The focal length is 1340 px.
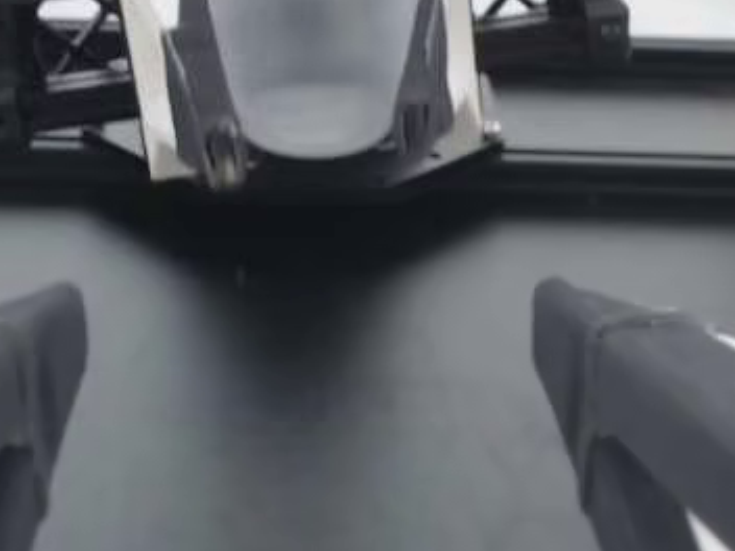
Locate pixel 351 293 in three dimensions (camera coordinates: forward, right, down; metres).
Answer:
(0.535, -0.006, 0.007)

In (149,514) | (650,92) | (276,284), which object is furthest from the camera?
(650,92)

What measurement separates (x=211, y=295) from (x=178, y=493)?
12.3 centimetres

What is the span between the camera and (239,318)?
518 mm

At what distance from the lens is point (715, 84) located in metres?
0.749

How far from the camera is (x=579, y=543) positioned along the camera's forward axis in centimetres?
41.0

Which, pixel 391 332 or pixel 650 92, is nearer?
pixel 391 332

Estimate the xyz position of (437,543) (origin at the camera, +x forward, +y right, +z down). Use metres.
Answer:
(0.408, 0.021, 0.082)

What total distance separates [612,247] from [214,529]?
24.3 cm

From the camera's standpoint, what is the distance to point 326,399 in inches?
18.55

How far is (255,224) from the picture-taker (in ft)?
1.922

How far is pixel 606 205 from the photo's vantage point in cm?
61.1

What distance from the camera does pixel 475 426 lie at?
0.461 meters

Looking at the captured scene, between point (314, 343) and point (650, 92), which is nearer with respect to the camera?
point (314, 343)

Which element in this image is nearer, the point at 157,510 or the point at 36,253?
the point at 157,510

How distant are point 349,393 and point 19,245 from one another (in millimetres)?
174

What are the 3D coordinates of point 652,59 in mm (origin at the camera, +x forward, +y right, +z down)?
(760, 162, -123)

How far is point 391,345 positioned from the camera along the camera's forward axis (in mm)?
504

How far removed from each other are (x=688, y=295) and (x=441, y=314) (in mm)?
103

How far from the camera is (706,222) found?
0.599 metres

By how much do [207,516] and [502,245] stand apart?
211mm

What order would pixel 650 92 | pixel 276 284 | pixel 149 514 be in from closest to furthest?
pixel 149 514
pixel 276 284
pixel 650 92

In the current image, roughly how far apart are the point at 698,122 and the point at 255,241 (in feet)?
0.870
